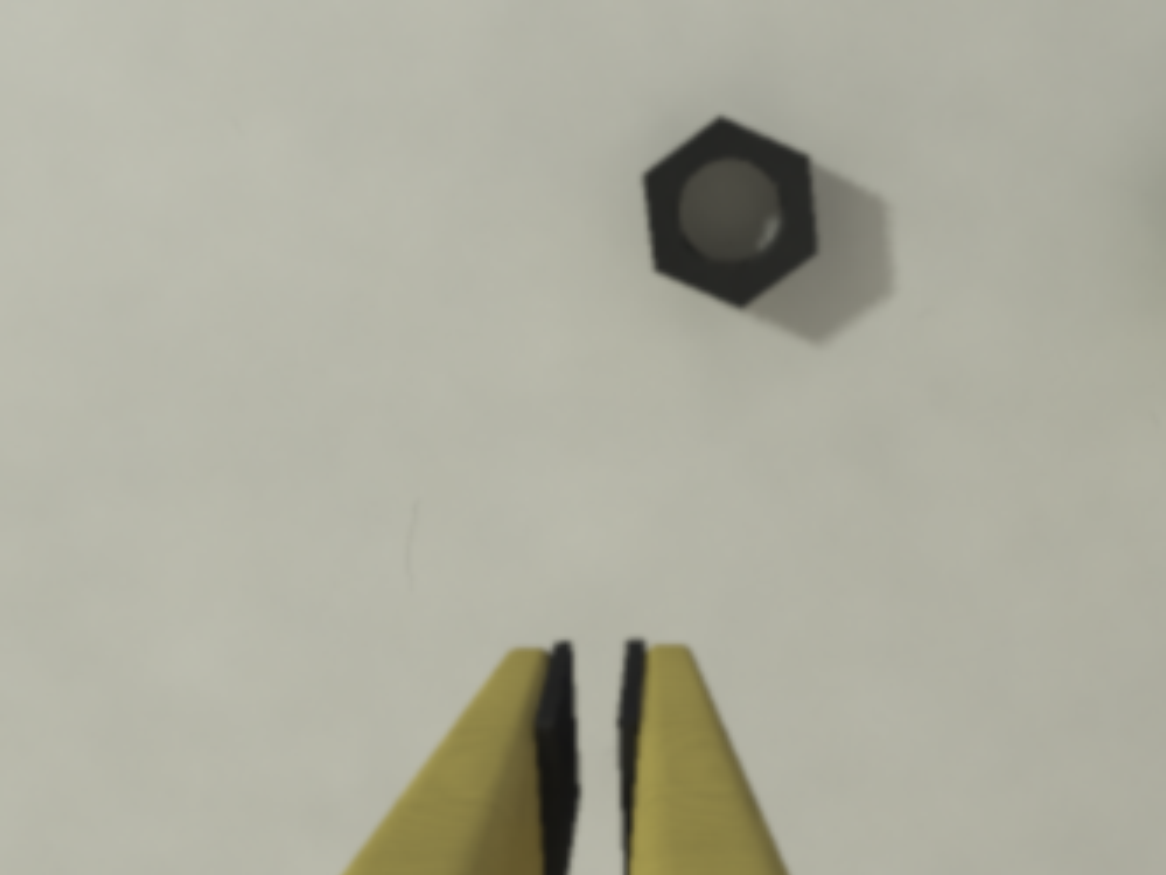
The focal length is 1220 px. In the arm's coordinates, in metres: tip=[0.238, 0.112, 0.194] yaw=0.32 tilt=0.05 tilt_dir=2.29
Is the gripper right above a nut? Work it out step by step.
Nut: pixel (758, 271)
Spot straight below the gripper: (660, 431)
Offset right in the picture ≈ 0.021 m
Offset up in the picture ≈ 0.035 m
Picture right, in the arm's axes = (cos(yaw), sin(yaw)) = (cos(0.32), sin(0.32)) = (0.949, 0.315)
Picture up, in the arm's axes = (-sin(yaw), cos(yaw)) = (-0.315, 0.949)
Move = offset right × picture right + offset up × picture up = 0.021 × (0.949, 0.315) + 0.035 × (-0.315, 0.949) = (0.009, 0.040) m
Target = tip + move = (0.238, 0.112) + (0.009, 0.040) = (0.247, 0.152) m
Distance to move = √(0.009² + 0.040²) = 0.041 m
Lined up (within 0.02 m)? 0.041 ≥ 0.02, so no
